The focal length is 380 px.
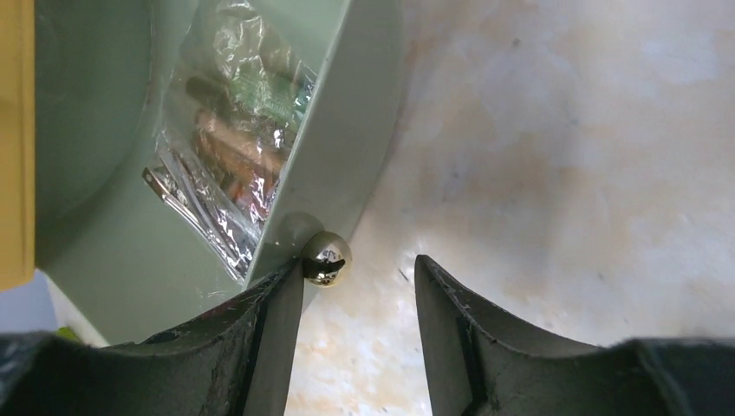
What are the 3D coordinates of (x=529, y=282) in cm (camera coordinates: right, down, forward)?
(6.5, 2.9, 15.0)

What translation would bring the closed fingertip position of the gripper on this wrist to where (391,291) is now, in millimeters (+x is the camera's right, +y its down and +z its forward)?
(16, 20, 40)

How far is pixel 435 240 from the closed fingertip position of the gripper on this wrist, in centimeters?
4.1

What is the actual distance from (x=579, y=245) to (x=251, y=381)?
4.69 inches

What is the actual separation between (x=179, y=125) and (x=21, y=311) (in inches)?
21.43

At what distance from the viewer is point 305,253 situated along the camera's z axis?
146 mm

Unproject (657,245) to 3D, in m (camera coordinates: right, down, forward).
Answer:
(0.096, 0.012, 0.123)

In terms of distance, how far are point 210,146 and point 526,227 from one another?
18.0 cm

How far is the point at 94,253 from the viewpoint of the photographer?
222mm

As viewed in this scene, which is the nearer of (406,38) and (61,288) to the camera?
(406,38)

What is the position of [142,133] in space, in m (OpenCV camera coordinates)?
(-0.152, -0.052, 0.250)

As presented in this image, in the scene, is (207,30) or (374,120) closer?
(374,120)

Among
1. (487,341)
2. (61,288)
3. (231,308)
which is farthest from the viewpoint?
(61,288)

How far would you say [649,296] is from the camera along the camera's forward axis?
0.13 meters

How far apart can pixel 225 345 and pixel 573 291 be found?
0.416 ft

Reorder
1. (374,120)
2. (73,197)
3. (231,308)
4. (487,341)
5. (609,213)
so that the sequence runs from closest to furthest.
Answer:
1. (487,341)
2. (231,308)
3. (609,213)
4. (374,120)
5. (73,197)

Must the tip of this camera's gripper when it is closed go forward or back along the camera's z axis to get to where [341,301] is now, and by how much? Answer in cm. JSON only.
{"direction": "forward", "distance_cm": 6.1}

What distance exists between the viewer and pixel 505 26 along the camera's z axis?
135 mm

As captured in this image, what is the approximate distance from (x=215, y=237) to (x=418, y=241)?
0.13 meters

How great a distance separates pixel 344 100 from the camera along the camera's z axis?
0.13 metres

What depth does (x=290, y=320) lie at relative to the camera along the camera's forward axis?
12.2cm

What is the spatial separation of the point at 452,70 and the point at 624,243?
90 mm

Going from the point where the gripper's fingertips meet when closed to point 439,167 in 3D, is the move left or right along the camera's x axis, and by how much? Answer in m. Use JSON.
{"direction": "right", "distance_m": 0.035}

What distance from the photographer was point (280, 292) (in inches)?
4.27

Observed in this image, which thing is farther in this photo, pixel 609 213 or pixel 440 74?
pixel 440 74

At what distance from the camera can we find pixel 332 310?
0.706 feet

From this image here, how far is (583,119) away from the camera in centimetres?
12.8
